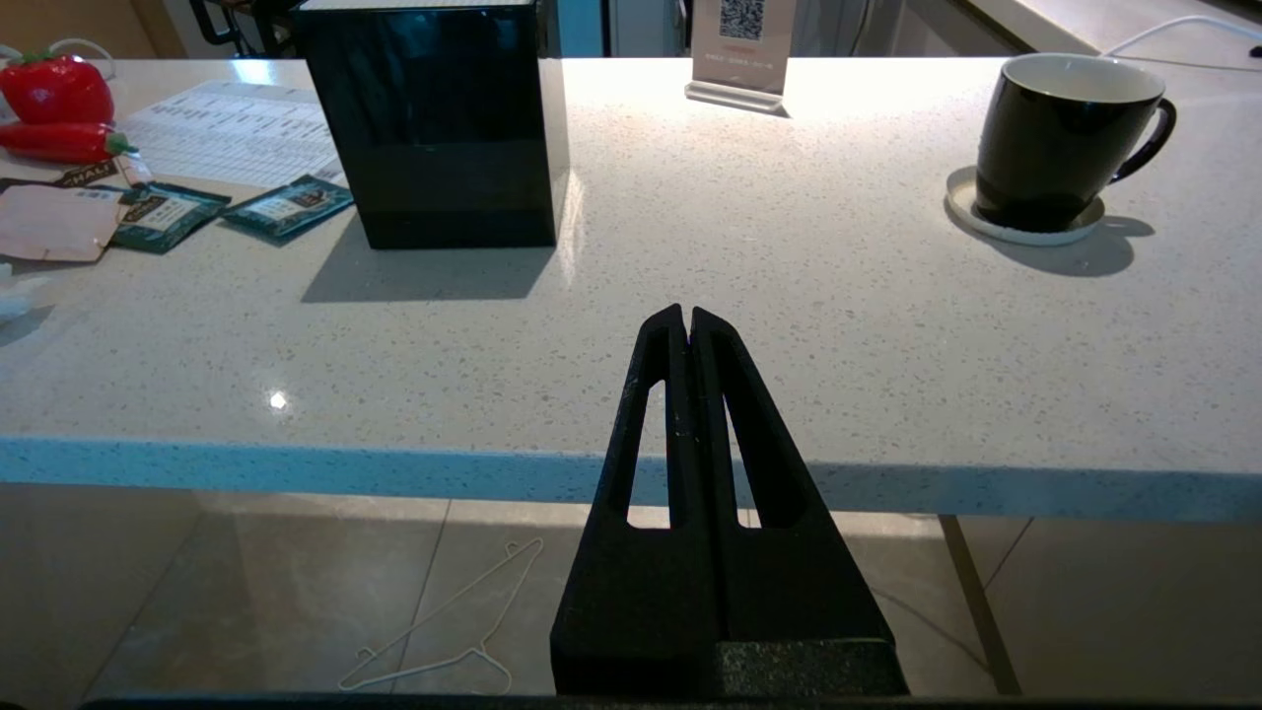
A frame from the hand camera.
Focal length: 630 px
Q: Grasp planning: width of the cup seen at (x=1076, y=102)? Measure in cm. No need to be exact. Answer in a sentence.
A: I'd estimate 12 centimetres.
